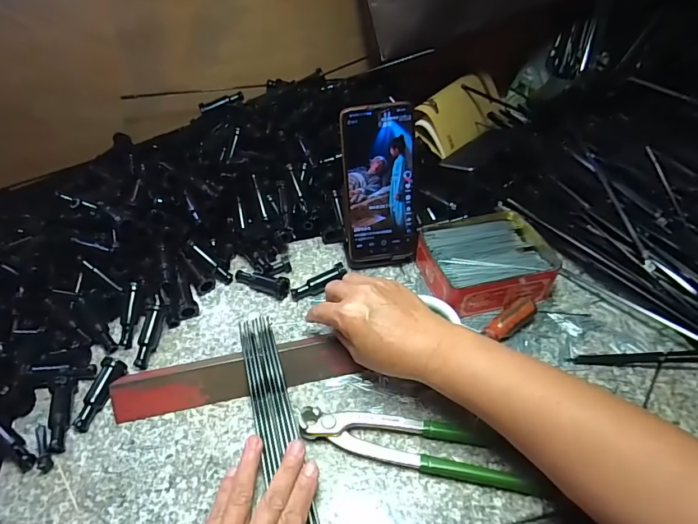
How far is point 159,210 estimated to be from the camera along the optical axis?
0.51m

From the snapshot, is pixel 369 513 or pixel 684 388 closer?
pixel 369 513

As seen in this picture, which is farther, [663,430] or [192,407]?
[192,407]

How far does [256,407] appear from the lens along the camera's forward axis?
369mm

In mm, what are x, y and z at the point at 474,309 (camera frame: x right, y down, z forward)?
(128, 50, 459)

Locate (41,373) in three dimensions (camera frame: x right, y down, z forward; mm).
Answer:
(-305, 111, 396)

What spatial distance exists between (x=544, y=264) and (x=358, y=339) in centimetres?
24.3

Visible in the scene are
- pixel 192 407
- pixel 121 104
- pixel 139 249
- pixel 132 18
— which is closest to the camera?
pixel 192 407

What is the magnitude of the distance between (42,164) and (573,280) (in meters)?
0.78

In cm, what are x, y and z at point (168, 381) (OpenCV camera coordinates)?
(-17.0, 11.2, 38.6)

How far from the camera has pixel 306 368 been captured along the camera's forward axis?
41.0cm

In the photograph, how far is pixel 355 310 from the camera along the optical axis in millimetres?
354

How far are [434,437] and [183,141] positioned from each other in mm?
521

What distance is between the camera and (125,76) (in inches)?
23.01

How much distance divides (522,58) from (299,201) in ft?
1.44

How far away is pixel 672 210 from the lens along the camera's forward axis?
0.46 metres

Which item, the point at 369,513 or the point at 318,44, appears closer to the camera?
the point at 369,513

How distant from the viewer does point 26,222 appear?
545 mm

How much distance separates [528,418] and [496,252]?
231 millimetres

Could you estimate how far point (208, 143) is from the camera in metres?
0.61

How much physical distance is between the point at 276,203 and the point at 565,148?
0.37 metres

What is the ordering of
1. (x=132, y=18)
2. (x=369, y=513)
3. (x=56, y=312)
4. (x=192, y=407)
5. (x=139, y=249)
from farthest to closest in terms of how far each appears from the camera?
(x=132, y=18)
(x=139, y=249)
(x=56, y=312)
(x=192, y=407)
(x=369, y=513)

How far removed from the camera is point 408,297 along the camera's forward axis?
0.37 metres
